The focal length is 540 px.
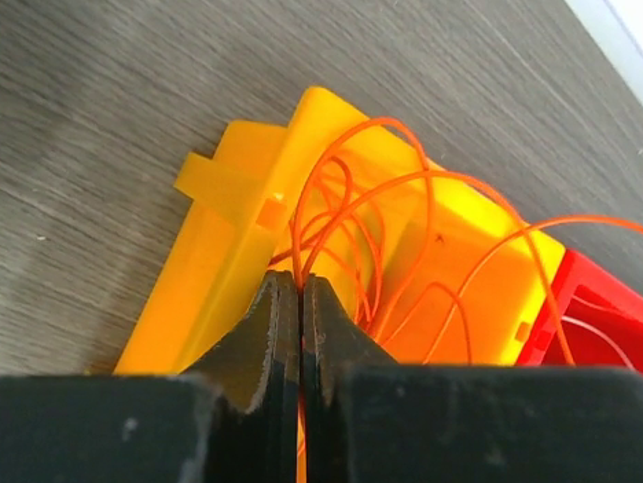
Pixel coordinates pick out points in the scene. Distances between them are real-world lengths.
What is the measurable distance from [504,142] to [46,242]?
218mm

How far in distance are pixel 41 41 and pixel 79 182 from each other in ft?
0.154

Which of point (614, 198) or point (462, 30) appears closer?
point (462, 30)

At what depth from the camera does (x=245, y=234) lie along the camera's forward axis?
13.2 centimetres

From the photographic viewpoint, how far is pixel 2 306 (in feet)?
0.599

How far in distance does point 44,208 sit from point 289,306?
112 mm

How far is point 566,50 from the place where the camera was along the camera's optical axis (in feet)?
0.932

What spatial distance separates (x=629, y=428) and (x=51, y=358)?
202 mm

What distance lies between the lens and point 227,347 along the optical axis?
0.304 feet

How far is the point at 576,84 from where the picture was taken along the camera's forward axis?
0.294 metres

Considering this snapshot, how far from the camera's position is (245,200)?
0.452ft

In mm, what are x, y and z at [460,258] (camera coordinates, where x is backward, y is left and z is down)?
(-208, -53, 6)

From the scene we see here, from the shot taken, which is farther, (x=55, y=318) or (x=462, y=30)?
(x=462, y=30)

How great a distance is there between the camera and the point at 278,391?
0.074 metres

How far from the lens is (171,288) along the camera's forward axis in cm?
18.9

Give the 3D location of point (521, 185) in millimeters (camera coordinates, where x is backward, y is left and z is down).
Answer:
(-290, -107, -30)

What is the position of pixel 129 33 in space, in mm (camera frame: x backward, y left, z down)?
(-182, 66, -72)

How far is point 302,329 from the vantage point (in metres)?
0.105

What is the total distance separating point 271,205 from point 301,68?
102 millimetres

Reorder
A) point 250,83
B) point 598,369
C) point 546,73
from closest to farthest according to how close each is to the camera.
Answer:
1. point 598,369
2. point 250,83
3. point 546,73

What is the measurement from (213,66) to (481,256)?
12.2 cm

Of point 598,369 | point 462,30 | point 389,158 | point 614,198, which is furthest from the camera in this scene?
point 614,198

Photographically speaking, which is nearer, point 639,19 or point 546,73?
point 546,73
